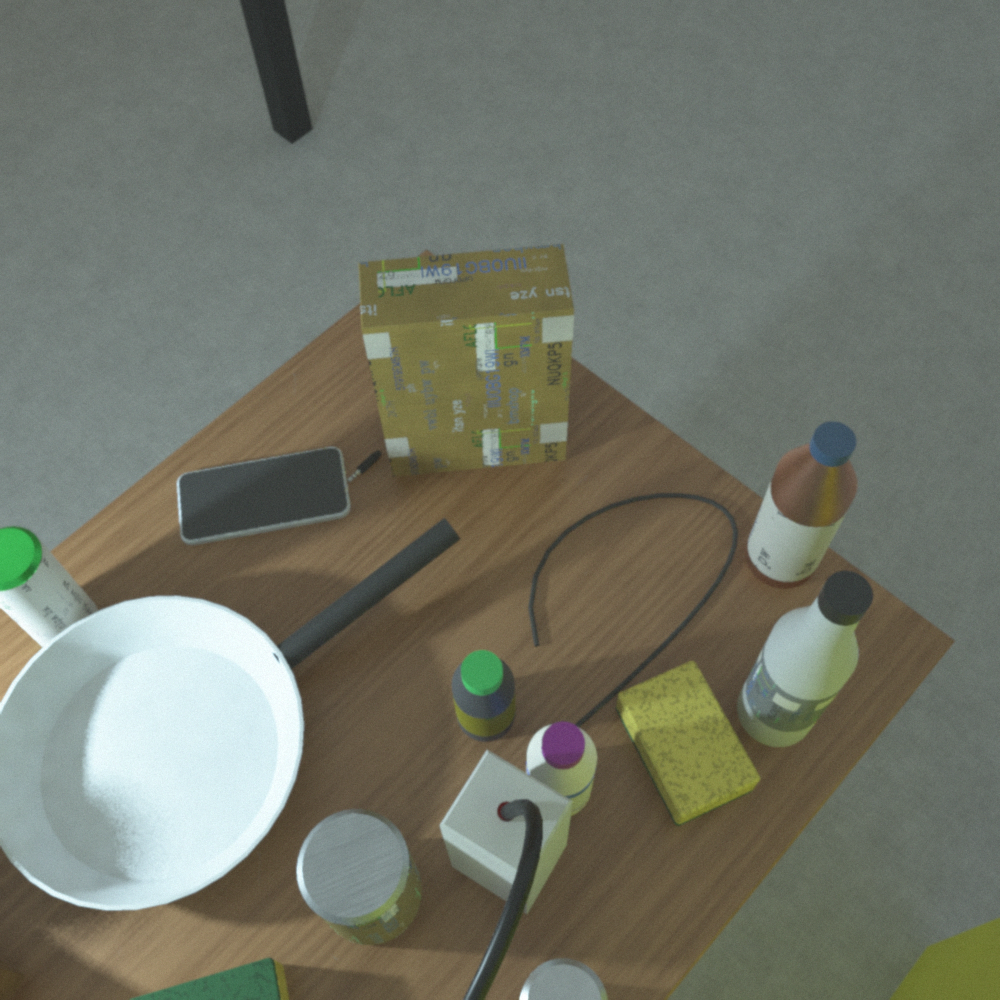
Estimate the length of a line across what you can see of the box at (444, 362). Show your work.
Physical span ≈ 15.5 cm
Edge pixels: (370, 369), (571, 351)
Apparent span = √((571 − 370)² + (369 − 351)²) = 202 px
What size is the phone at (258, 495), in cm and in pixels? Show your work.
Physical span ≈ 14.8 cm
Edge pixels: (179, 510), (346, 480)
Apparent span = √((346 − 179)² + (510 − 480)²) = 170 px
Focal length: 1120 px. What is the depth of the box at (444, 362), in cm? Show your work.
Distance from the camera = focal length × physical span / apparent span = 1120 × 15.5 / 202 = 85.9 cm
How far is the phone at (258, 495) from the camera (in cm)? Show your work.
Distance from the camera = focal length × physical span / apparent span = 1120 × 14.8 / 170 = 97.5 cm
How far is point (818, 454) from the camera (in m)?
0.787
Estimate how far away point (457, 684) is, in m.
0.823
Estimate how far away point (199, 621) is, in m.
0.906
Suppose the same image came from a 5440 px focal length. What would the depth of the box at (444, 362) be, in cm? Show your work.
Distance from the camera = focal length × physical span / apparent span = 5440 × 15.5 / 202 = 417.4 cm
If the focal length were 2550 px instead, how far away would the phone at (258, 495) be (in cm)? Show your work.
Distance from the camera = focal length × physical span / apparent span = 2550 × 14.8 / 170 = 222.0 cm
